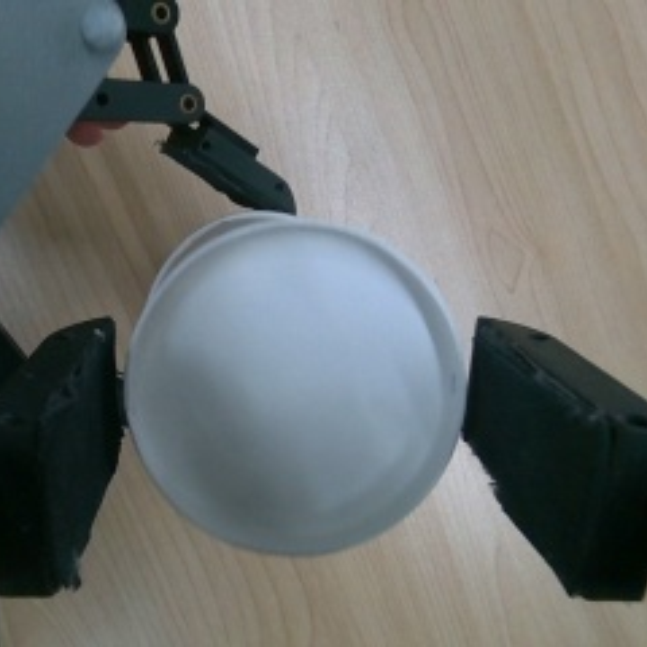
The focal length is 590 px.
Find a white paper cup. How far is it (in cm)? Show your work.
Position in the image: (295, 376)
Edges: (130, 347), (457, 429)
Apparent size = √((457 − 130)² + (429 − 347)²) = 337 px
True size ≈ 5.3 cm
Depth = focal length × true size / apparent size = 590 × 5.3 / 337 = 9.3 cm
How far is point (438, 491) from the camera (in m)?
0.285
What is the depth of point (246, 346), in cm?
8.9
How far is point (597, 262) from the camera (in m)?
0.277
